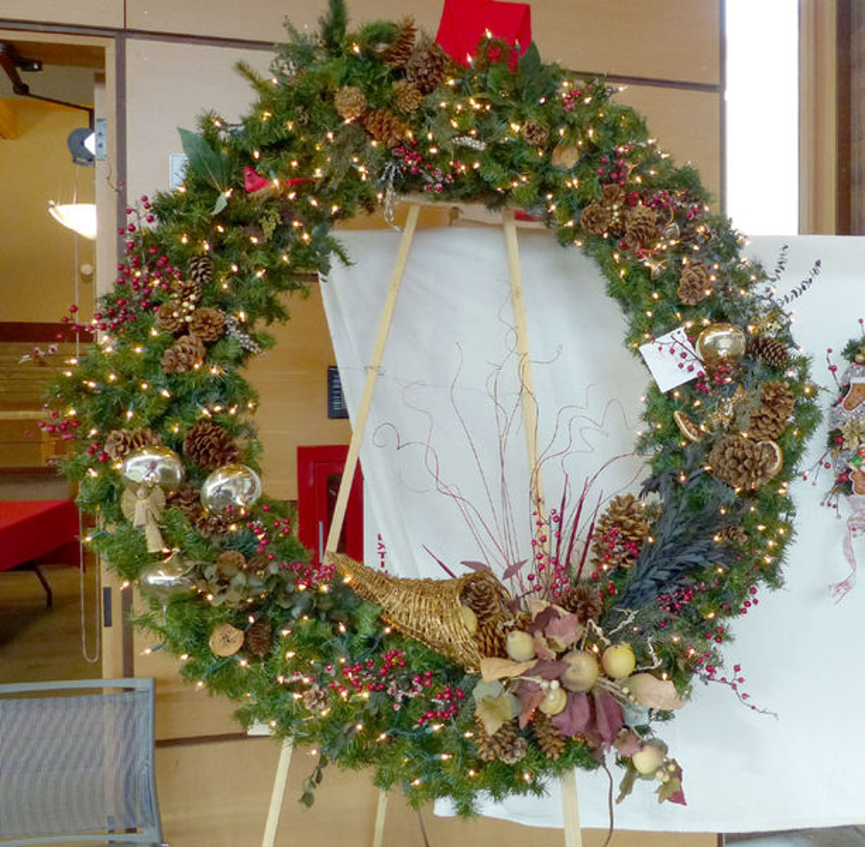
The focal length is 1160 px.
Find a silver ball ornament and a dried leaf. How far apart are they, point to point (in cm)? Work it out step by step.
Silver ball ornament: at (153, 469), depth ≈ 186.4 cm
Dried leaf: at (654, 692), depth ≈ 173.8 cm
Gap in the image plane ≈ 84.5 cm
Depth gap = 186.4 − 173.8 = 12.6 cm
Distance = √(gap in the image plane² + depth gap²) = √(84.5² + 12.6²) = 85.4 cm
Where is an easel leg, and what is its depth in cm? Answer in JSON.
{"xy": [370, 381], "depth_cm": 209.7}
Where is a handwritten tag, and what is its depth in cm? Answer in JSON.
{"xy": [672, 359], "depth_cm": 199.4}
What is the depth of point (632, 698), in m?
1.759
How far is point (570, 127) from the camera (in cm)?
199.9
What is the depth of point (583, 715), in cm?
172.6
